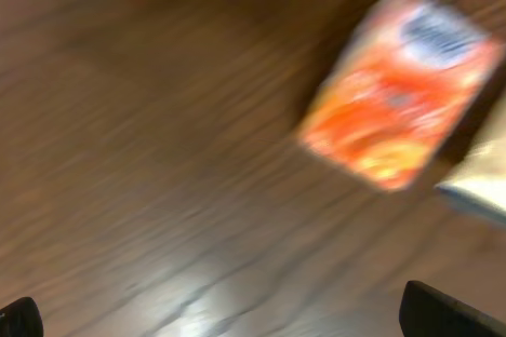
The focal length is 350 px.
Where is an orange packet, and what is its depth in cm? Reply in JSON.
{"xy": [421, 61], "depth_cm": 15.0}
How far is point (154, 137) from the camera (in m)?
0.186
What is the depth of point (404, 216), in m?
0.192
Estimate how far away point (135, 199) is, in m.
0.195
